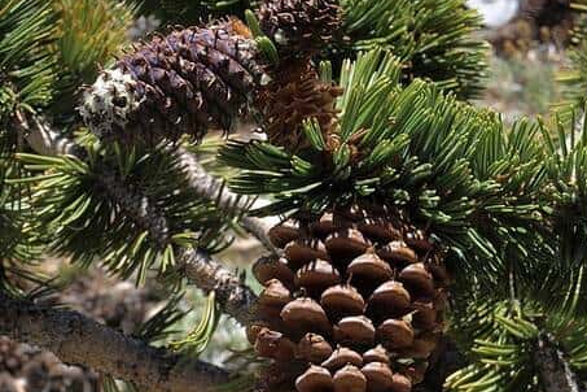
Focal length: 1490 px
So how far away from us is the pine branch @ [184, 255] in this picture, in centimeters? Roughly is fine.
about 64 centimeters
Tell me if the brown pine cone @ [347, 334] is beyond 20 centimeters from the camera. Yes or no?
yes
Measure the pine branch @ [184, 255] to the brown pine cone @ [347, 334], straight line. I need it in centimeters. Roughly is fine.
about 18 centimeters
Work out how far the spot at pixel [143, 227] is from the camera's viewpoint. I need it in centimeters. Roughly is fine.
about 65 centimeters
